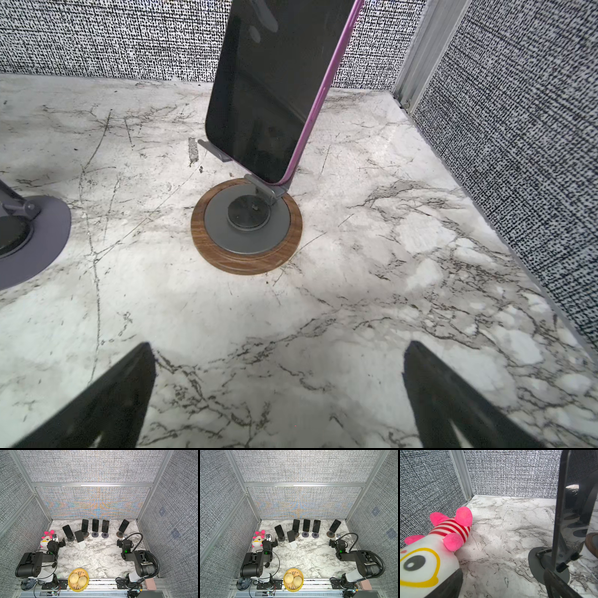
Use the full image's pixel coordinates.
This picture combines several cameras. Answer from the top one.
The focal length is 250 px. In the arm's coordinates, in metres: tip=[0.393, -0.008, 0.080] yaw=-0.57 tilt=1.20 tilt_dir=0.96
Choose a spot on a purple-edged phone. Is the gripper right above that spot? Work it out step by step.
Purple-edged phone: pixel (270, 89)
Going straight down, the gripper lands at: (264, 391)
Offset right in the image: about -0.005 m (measured parallel to the ground, though from here the point appears right of the landing spot)
Offset up in the image: about 0.114 m
Image right, in the arm's axes = (cos(yaw), sin(yaw)) = (cos(-0.57), sin(-0.57)) = (0.842, -0.540)
Image up, in the arm's axes = (-sin(yaw), cos(yaw)) = (0.540, 0.842)
Move = offset right * image right + offset up * image up = -0.005 * (0.842, -0.540) + 0.114 * (0.540, 0.842) = (0.057, 0.099) m
New position = tip + move = (0.393, -0.008) + (0.057, 0.099) = (0.450, 0.091) m
Length of the move = sqrt(0.057^2 + 0.099^2) = 0.114 m
Lined up (within 0.02 m)? 0.114 >= 0.02, so no
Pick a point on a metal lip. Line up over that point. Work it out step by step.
Metal lip: pixel (275, 191)
Going straight down, the gripper lands at: (264, 391)
Offset right in the image: about 0.001 m
Offset up in the image: about 0.086 m
Image right, in the arm's axes = (cos(yaw), sin(yaw)) = (cos(-0.57), sin(-0.57)) = (0.842, -0.540)
Image up, in the arm's axes = (-sin(yaw), cos(yaw)) = (0.540, 0.842)
Move = offset right * image right + offset up * image up = 0.001 * (0.842, -0.540) + 0.086 * (0.540, 0.842) = (0.047, 0.072) m
New position = tip + move = (0.393, -0.008) + (0.047, 0.072) = (0.440, 0.064) m
Length of the move = sqrt(0.047^2 + 0.072^2) = 0.086 m
Already lined up (within 0.02 m)? 0.086 >= 0.02, so no
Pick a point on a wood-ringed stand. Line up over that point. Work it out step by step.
Wood-ringed stand: pixel (245, 232)
Going straight down, the gripper lands at: (264, 391)
Offset right in the image: about -0.018 m
Offset up in the image: about 0.098 m
Image right, in the arm's axes = (cos(yaw), sin(yaw)) = (cos(-0.57), sin(-0.57)) = (0.842, -0.540)
Image up, in the arm's axes = (-sin(yaw), cos(yaw)) = (0.540, 0.842)
Move = offset right * image right + offset up * image up = -0.018 * (0.842, -0.540) + 0.098 * (0.540, 0.842) = (0.038, 0.092) m
New position = tip + move = (0.393, -0.008) + (0.038, 0.092) = (0.431, 0.084) m
Length of the move = sqrt(0.038^2 + 0.092^2) = 0.100 m
Already lined up (within 0.02 m)? 0.100 >= 0.02, so no
